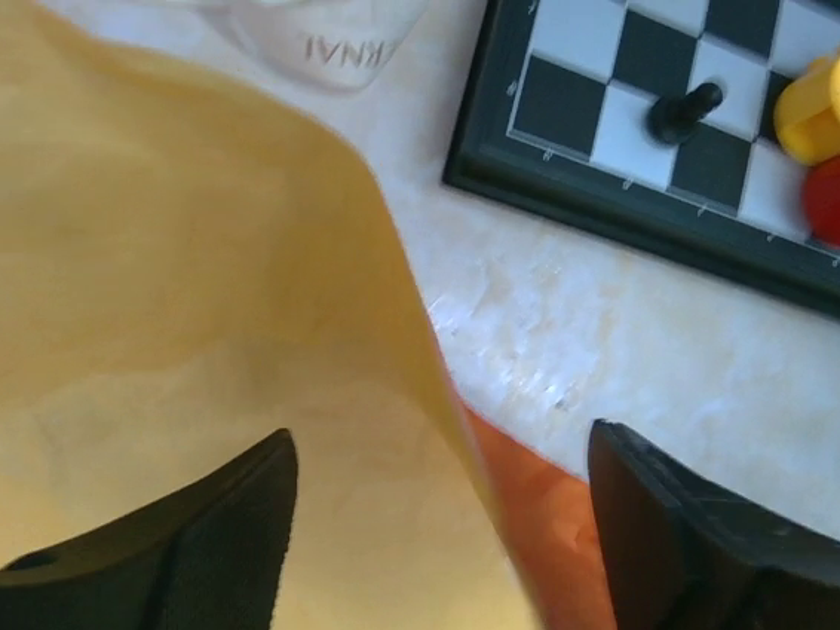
Input: Sliding the paper @ (x=113, y=293) straight sideways out of the frame, which way is the shorter trip, right or left?
Output: Left.
Input: Where should a text box go to avoid covering the black pawn @ (x=677, y=112), left or right?
Output: Left.
